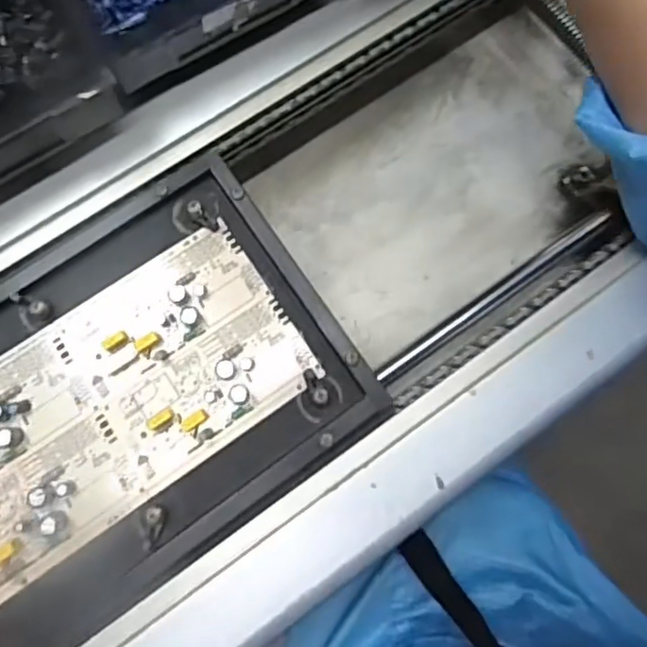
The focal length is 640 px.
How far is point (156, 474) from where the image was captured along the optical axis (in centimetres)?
33.7

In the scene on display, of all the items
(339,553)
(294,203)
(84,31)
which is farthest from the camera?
(294,203)

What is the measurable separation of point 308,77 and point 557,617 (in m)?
0.403

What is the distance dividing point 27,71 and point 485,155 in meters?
0.333

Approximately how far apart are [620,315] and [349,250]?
0.598ft

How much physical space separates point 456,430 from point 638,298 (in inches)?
4.77

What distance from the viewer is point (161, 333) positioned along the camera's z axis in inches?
13.57

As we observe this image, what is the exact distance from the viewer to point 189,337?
34.6cm

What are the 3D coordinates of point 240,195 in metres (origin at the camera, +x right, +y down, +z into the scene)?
(-0.048, -0.073, 0.346)

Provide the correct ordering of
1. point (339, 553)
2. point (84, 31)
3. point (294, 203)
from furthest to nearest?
point (294, 203) → point (339, 553) → point (84, 31)

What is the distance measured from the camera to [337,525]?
0.334 metres

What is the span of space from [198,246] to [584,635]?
14.54 inches

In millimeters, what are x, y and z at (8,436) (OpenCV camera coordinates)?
(-159, 54, 319)

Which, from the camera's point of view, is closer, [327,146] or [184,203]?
[184,203]

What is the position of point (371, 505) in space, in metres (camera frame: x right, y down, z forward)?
(0.020, 0.083, 0.336)

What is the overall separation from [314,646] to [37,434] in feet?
0.879

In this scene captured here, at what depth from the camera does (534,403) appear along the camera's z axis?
13.66 inches

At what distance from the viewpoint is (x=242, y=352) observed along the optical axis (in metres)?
0.347

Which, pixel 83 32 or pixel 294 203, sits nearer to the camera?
pixel 83 32

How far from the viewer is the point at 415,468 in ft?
1.117

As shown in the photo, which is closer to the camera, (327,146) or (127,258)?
(127,258)

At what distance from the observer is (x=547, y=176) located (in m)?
0.486

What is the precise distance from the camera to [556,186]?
0.486 meters
